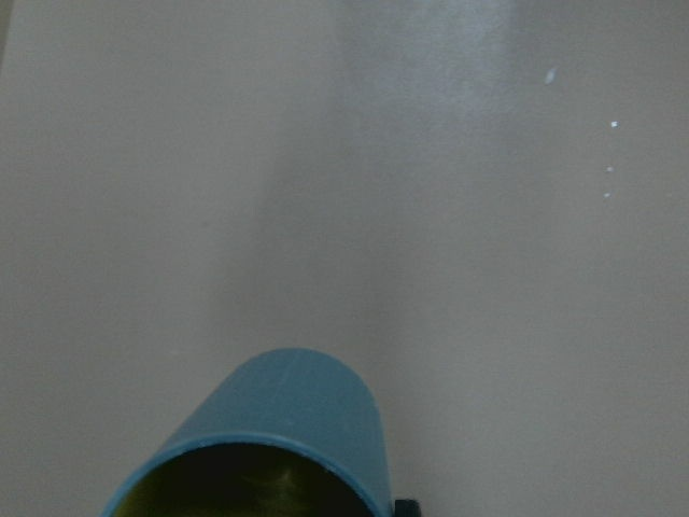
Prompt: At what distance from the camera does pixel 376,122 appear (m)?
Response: 0.340 metres

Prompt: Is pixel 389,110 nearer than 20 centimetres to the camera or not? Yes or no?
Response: no

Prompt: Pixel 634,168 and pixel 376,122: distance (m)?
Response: 0.170 metres

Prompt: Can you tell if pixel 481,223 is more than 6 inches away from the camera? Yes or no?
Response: yes

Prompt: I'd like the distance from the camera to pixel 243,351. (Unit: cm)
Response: 34.8 centimetres

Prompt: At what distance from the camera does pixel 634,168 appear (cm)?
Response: 32.1 centimetres

